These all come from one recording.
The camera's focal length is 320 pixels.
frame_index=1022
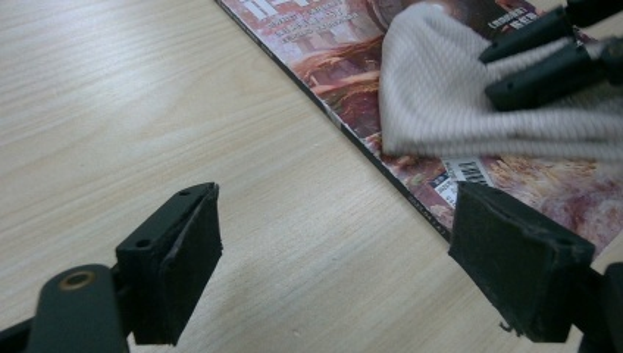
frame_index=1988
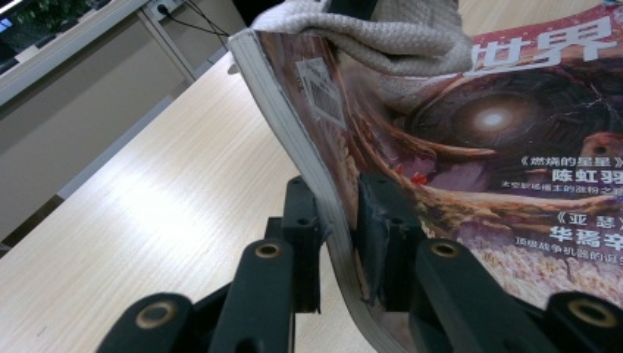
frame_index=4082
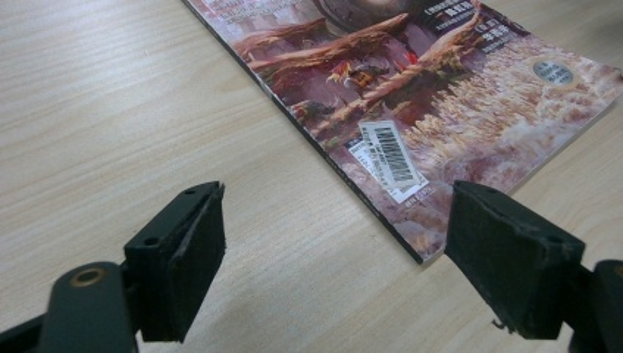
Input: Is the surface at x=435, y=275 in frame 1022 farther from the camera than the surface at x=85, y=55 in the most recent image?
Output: no
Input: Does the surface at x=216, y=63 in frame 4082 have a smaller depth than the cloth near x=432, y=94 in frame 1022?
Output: no
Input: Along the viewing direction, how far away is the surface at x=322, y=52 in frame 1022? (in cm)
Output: 18.5 cm
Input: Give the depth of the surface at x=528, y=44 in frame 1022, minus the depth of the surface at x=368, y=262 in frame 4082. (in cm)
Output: 2.1 cm
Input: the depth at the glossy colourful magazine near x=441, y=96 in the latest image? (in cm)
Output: 18.3 cm
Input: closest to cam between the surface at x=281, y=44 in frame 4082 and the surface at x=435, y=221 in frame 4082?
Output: the surface at x=435, y=221 in frame 4082
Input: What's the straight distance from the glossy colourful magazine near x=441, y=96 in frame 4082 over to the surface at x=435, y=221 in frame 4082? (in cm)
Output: 8.0 cm
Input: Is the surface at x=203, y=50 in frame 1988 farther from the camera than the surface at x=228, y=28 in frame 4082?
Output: yes
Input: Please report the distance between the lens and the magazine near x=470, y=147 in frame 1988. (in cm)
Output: 19.3 cm
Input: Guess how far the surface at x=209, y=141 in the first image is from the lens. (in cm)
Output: 15.6 cm
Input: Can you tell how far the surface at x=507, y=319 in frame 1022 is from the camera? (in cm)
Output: 7.1 cm
